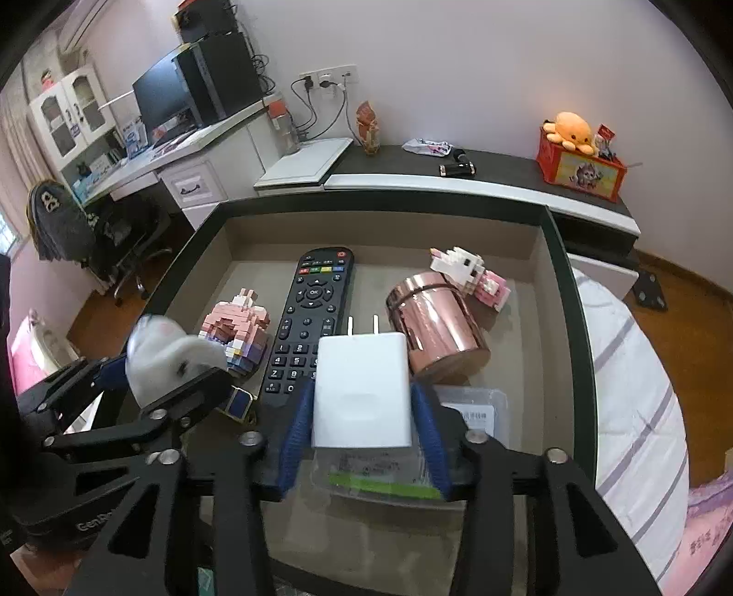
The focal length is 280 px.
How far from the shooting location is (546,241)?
0.17 meters

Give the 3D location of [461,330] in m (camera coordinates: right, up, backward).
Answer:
(0.047, -0.015, -0.133)

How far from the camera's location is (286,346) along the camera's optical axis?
0.558 ft

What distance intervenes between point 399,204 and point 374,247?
47 millimetres

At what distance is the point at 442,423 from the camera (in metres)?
0.08

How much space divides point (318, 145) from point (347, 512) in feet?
4.31

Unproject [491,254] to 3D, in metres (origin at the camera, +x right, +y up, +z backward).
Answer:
(0.099, 0.035, -0.209)

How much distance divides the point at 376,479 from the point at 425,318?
0.262 ft

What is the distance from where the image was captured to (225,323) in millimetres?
180

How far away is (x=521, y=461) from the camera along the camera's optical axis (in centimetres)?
6.5

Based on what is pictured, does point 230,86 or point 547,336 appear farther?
point 230,86

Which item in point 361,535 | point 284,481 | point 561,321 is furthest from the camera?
point 561,321

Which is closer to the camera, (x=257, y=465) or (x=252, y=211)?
(x=257, y=465)

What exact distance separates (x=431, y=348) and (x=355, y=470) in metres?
0.07

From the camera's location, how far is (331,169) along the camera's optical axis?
1013 millimetres

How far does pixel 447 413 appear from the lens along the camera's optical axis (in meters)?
0.09

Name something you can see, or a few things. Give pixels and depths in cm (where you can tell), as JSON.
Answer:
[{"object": "white brick unicorn", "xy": [463, 265], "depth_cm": 16.3}, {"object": "red box", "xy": [578, 173], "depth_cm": 73.7}, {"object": "rose-gold canister", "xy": [436, 330], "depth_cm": 13.5}, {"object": "striped sheet", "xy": [634, 367]}, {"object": "clear plastic case", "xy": [477, 408]}, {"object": "white plug charger", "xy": [362, 390], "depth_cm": 10.8}]

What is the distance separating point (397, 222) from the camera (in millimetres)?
214
